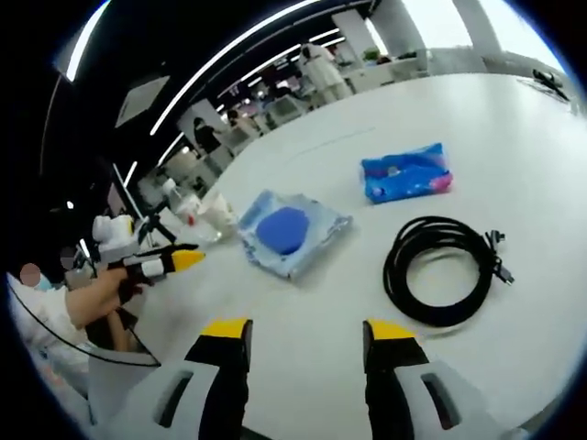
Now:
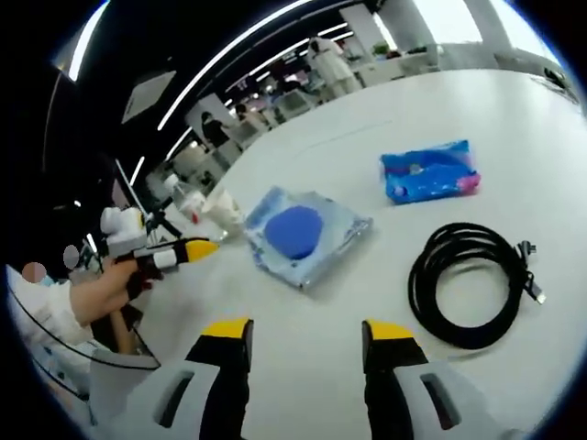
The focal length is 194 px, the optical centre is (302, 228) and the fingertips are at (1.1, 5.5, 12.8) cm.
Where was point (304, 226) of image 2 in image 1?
[292, 226]
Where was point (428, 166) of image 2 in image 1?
[406, 168]
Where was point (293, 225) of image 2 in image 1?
[283, 224]
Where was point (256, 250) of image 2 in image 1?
[248, 248]
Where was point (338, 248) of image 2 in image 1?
[322, 242]
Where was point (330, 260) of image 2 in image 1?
[315, 253]
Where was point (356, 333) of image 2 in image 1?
[348, 326]
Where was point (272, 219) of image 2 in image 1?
[263, 220]
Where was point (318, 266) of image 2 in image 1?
[304, 259]
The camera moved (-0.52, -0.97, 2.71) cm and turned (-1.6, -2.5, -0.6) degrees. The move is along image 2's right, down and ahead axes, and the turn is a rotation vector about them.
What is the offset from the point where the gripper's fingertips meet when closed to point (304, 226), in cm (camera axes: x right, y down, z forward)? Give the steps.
Same point in image 1: (292, 226)
Lens distortion: small
With the camera's turn undone = (292, 226) rotated by (1.6, 2.5, 0.6) degrees = (301, 221)
Parallax in y = 221 − 226 = -5 px, too small to triangulate
Estimated depth ≈ 25.8 cm
Right of the camera = (x − centre x) × depth ÷ focal length = (304 − 302) × 25.8 ÷ 194 = 0.3 cm
Down from the camera = (y − centre y) × depth ÷ focal length = (226 − 228) × 25.8 ÷ 194 = -0.3 cm
From the fingertips = (right, down, depth) − fingertips = (0.3, -0.3, 25.8) − (1.1, 5.5, 12.8) = (-0.8, -5.8, 13.0) cm
Between the fingers? no
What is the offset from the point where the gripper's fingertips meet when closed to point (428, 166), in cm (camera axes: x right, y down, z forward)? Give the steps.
Same point in image 1: (406, 168)
Lens distortion: too large to triangulate
Estimated depth ≈ 20.3 cm
Right of the camera ≈ 16.2 cm
Down from the camera ≈ -8.0 cm
From the fingertips = (right, down, depth) − fingertips = (16.2, -8.0, 20.3) − (1.1, 5.5, 12.8) = (15.1, -13.5, 7.5) cm
Between the fingers? no
